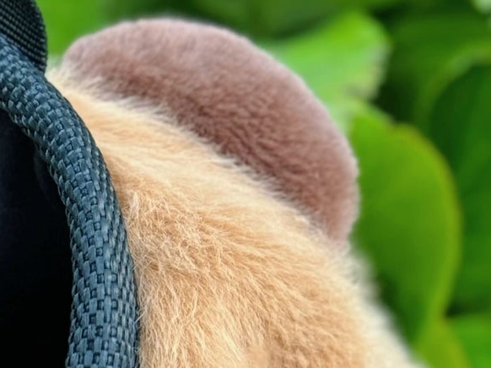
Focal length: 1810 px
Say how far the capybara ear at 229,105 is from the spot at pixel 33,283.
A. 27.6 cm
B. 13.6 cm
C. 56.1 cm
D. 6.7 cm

D. 6.7 cm

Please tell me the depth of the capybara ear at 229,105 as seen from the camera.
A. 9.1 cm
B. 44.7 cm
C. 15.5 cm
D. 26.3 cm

B. 44.7 cm

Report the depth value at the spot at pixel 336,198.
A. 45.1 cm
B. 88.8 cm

A. 45.1 cm

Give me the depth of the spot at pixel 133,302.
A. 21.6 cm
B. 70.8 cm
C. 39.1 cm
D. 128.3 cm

C. 39.1 cm

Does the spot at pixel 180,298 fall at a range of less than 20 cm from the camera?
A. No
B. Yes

A. No

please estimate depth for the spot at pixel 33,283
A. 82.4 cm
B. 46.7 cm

B. 46.7 cm

